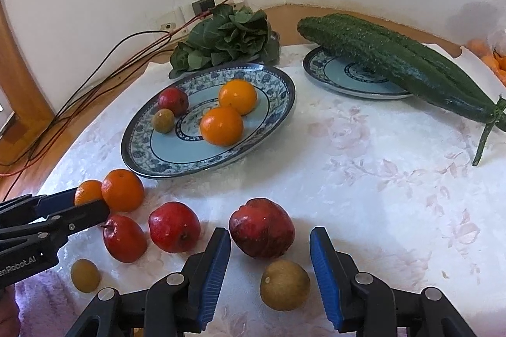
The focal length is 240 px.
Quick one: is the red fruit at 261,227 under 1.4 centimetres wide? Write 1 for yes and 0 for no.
0
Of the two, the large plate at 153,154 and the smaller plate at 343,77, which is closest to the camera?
the large plate
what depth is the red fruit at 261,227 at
about 11.2 centimetres
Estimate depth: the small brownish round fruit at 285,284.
about 9.8 centimetres
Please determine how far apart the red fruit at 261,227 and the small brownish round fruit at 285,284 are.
about 2.9 centimetres
